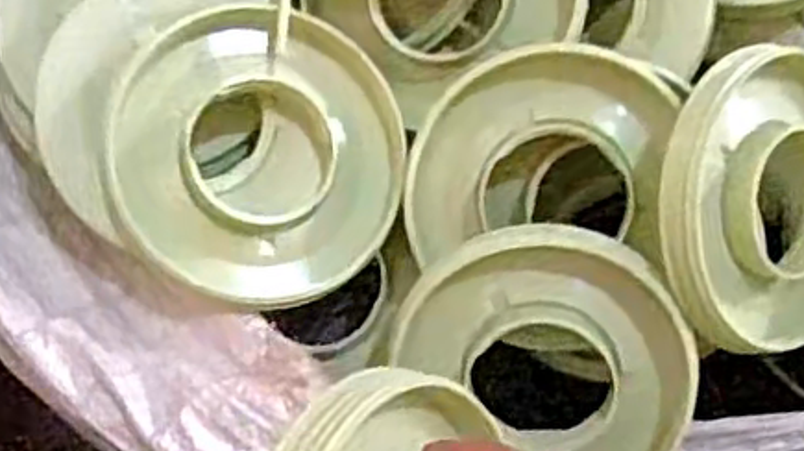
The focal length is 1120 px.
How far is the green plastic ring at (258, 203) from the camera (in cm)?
49.7
